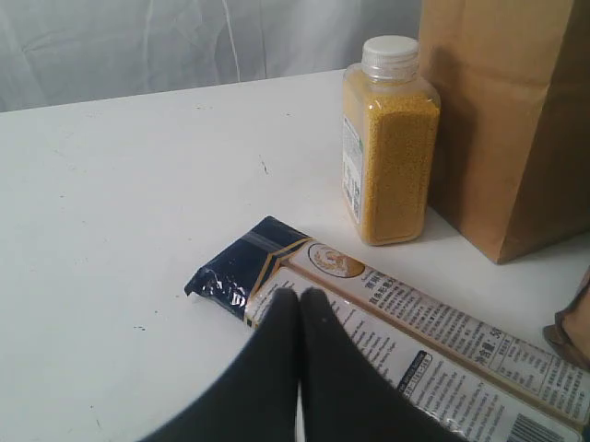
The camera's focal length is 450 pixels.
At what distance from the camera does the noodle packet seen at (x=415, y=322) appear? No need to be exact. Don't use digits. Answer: twenty-eight centimetres
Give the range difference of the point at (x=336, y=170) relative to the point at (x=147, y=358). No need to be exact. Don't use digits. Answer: seventeen centimetres
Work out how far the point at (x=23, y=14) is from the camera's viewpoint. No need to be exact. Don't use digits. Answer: sixty-seven centimetres
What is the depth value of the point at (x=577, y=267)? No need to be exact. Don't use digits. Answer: thirty-five centimetres
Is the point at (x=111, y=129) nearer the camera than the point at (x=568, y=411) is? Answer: no
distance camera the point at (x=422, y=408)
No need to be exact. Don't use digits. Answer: twenty-three centimetres
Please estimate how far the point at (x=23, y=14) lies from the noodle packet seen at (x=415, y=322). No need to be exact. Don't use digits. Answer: seventy-one centimetres
